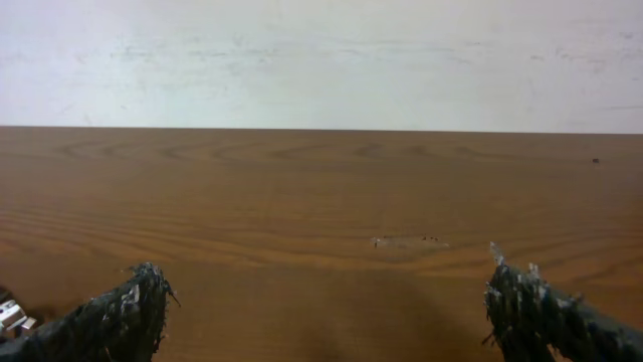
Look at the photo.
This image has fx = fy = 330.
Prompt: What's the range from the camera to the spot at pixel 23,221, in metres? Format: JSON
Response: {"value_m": 0.401}

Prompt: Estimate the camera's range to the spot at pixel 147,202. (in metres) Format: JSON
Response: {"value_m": 0.428}

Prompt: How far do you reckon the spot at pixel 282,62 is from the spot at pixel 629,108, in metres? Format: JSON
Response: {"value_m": 0.593}

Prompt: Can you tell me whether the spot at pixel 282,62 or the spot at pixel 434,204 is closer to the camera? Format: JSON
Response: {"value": "spot at pixel 434,204"}

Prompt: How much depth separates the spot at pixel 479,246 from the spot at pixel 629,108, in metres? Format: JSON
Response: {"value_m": 0.203}

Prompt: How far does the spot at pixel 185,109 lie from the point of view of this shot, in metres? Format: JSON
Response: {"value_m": 0.625}

